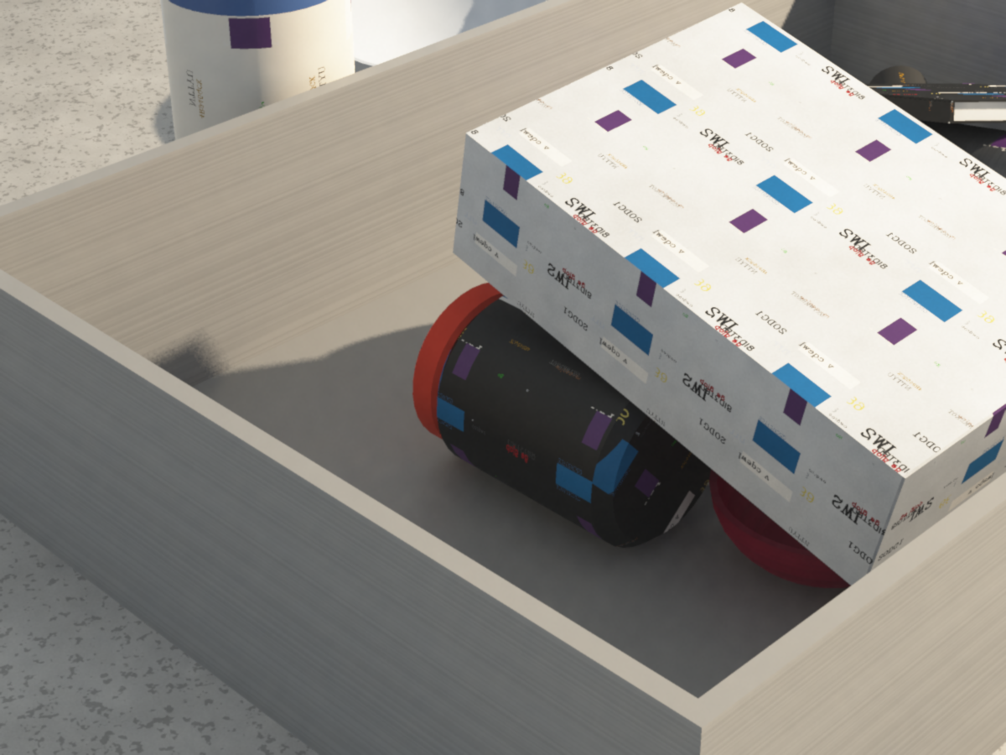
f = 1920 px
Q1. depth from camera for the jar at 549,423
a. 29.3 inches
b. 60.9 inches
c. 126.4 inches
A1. a

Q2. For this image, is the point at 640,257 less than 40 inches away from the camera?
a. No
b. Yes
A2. b

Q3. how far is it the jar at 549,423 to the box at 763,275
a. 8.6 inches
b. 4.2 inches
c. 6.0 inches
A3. b

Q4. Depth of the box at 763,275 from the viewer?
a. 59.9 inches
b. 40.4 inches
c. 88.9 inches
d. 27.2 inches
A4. d

